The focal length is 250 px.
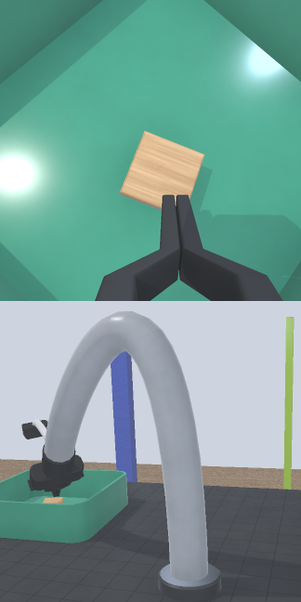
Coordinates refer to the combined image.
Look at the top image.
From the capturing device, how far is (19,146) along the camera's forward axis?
174 mm

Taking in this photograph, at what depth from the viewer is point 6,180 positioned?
169 mm

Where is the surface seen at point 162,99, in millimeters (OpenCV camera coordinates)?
(10, -40, 194)

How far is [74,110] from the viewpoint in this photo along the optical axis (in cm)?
18.4

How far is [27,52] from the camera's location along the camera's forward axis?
0.592 feet

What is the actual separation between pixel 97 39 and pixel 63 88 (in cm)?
4.9

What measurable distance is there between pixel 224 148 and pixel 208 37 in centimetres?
9.6

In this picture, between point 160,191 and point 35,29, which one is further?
point 35,29

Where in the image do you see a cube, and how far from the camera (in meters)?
(161, 170), 0.143 meters

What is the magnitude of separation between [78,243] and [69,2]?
169mm

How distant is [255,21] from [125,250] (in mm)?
199

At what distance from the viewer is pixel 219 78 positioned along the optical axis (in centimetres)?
20.3

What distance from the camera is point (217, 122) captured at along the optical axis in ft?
0.638

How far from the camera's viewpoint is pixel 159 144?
14.6 centimetres

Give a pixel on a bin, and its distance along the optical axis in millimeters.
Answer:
(89, 112), 185 millimeters

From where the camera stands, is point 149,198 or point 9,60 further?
point 9,60

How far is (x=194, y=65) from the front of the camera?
203 millimetres

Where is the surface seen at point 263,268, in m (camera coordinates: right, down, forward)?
(0.080, 0.083, 0.175)
